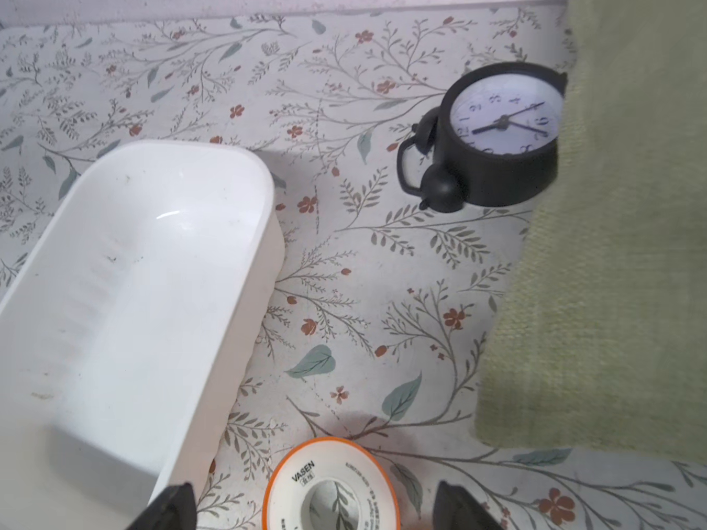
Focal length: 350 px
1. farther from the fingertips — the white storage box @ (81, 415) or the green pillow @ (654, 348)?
white storage box
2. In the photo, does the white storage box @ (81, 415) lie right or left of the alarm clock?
left
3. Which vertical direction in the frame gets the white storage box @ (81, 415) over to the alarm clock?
up
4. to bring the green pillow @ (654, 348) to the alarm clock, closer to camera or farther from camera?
farther
